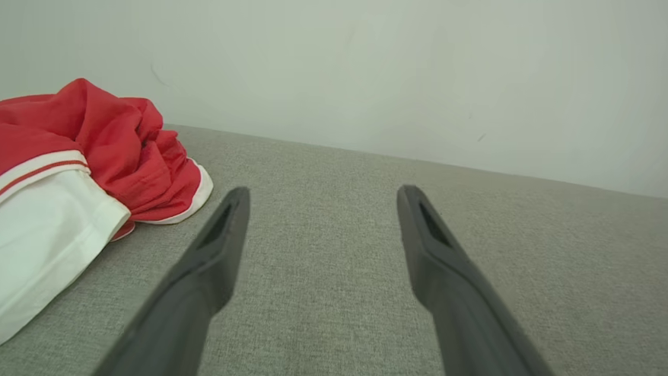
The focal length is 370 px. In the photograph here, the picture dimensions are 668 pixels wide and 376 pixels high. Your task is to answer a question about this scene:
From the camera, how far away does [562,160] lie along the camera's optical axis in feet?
2.186

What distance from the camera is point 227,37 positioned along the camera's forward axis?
21.73 inches

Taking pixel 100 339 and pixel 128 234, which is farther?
pixel 128 234

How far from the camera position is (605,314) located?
0.924 feet

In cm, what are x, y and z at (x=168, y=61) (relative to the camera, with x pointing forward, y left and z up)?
(56.5, 26.4, 20.2)

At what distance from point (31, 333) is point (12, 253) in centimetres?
4.6

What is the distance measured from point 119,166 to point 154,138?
5.9cm

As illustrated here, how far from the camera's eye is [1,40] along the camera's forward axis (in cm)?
54.0

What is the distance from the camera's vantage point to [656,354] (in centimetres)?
25.9

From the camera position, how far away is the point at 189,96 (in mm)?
592

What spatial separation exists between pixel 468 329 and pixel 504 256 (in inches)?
10.88

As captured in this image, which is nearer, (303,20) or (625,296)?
(625,296)

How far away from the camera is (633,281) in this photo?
0.321 m

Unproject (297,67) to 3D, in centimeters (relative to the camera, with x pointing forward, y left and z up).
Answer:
(57.6, 5.9, 19.2)

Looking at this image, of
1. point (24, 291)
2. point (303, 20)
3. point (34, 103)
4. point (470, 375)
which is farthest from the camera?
point (303, 20)

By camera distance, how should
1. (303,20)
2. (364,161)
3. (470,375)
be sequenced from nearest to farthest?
1. (470,375)
2. (364,161)
3. (303,20)

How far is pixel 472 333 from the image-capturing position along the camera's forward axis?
0.219ft

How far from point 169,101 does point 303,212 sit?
40.3 centimetres

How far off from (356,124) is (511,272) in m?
0.379

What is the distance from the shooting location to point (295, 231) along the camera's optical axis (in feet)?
0.977

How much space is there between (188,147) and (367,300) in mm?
264

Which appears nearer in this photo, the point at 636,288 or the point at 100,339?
the point at 100,339

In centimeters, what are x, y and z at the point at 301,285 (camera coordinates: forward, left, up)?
(25.4, 2.2, -6.4)
